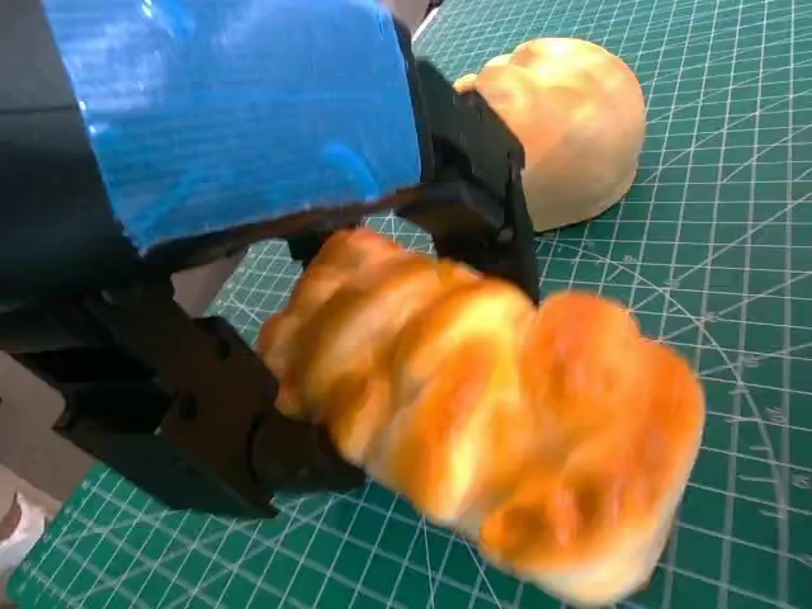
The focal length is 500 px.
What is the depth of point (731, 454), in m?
0.113
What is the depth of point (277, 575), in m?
0.134
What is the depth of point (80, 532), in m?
0.169
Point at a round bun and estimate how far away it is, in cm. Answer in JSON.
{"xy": [567, 95], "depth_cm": 15.6}
